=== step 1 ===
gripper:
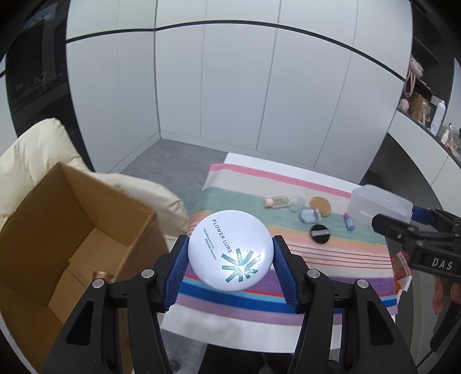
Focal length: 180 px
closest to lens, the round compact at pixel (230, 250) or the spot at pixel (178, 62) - the round compact at pixel (230, 250)
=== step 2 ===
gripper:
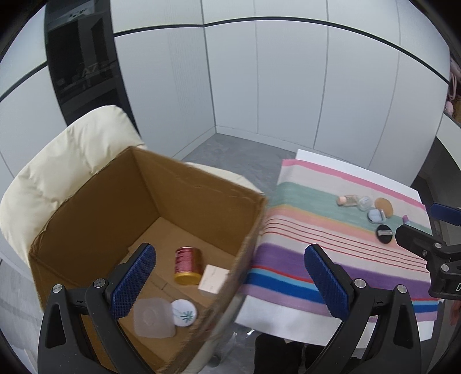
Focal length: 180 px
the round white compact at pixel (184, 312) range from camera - 26.8 cm
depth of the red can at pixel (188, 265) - 30.1 cm
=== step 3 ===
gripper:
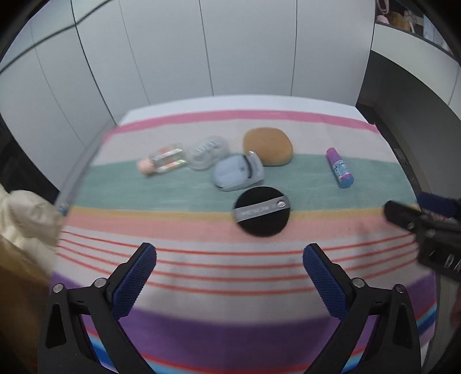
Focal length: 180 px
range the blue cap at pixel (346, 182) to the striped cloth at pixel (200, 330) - 22.1 cm
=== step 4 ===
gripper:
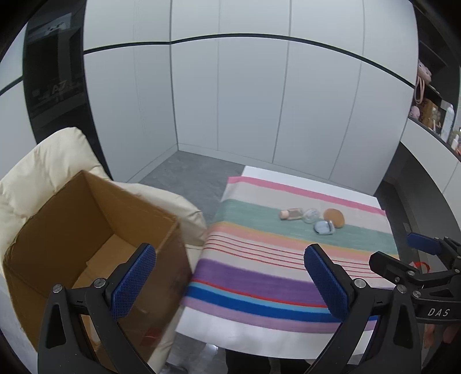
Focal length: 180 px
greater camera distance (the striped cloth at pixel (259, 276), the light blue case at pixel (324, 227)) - the light blue case
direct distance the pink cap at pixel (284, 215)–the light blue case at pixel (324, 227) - 11.4 cm
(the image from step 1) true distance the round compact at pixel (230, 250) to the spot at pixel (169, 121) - 154.0 cm
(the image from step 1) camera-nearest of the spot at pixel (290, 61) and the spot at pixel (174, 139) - the spot at pixel (290, 61)
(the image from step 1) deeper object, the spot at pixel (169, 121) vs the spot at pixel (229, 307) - the spot at pixel (169, 121)
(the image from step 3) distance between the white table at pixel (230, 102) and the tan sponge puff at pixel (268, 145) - 15.8 cm
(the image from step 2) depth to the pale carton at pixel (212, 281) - 28.1 cm
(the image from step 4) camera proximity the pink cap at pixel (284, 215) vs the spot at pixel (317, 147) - the pink cap at pixel (284, 215)
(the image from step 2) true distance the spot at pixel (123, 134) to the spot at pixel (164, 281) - 39.4 cm
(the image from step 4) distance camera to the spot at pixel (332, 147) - 105.7 cm
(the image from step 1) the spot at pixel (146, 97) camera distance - 114.5 cm
